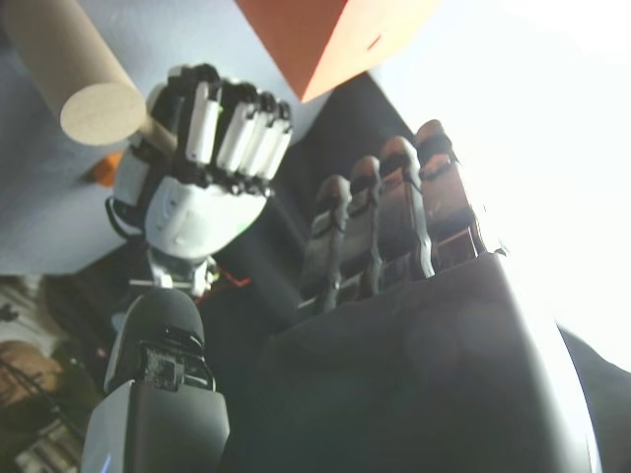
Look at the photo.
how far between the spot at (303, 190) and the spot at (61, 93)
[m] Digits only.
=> 0.69
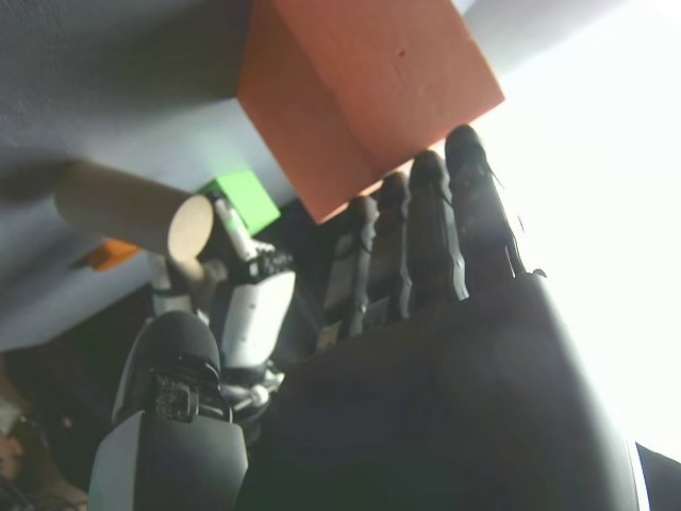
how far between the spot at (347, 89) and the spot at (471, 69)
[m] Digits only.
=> 0.07
